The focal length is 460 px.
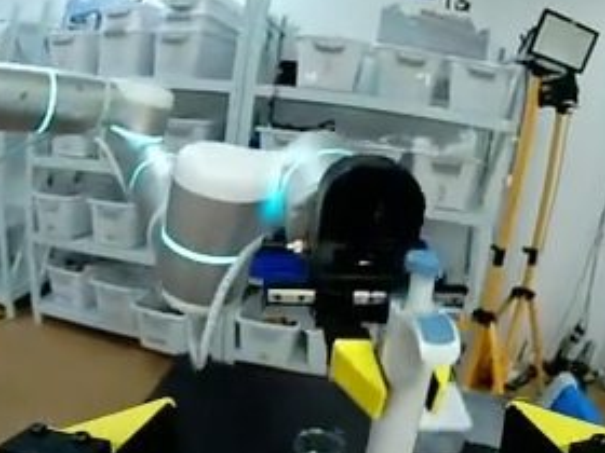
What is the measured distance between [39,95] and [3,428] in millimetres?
1583

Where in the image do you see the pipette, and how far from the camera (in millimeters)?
[398,402], 202 millimeters

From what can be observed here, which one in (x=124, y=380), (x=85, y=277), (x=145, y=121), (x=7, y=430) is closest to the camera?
(x=145, y=121)

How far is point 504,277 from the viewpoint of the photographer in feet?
7.747

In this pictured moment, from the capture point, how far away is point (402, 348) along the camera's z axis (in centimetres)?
19.5

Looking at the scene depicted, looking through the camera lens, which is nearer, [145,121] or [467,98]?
[145,121]

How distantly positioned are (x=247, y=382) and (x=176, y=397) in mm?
142

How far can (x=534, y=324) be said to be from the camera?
6.616 ft

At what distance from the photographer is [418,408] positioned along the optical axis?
20.4 centimetres

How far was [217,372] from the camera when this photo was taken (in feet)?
2.773

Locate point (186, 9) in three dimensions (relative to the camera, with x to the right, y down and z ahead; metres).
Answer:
(-0.537, -0.978, 1.854)

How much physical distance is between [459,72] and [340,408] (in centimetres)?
151.0

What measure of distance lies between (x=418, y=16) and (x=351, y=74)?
750 mm

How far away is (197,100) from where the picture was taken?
2.362 m

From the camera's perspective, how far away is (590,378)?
230.2cm

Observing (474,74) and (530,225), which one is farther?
(530,225)

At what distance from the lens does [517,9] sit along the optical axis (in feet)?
6.919

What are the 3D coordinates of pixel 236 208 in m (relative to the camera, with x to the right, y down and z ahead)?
(-0.060, -0.017, 0.414)
